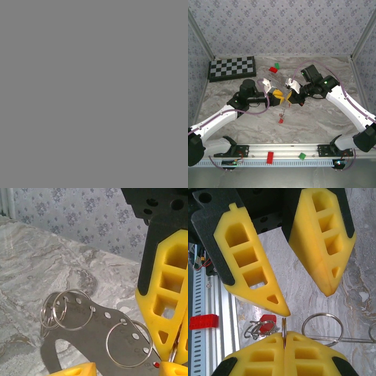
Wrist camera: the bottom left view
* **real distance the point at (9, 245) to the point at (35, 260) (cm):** 9.6
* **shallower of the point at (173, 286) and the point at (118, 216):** point at (173, 286)
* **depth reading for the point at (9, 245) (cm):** 61.9
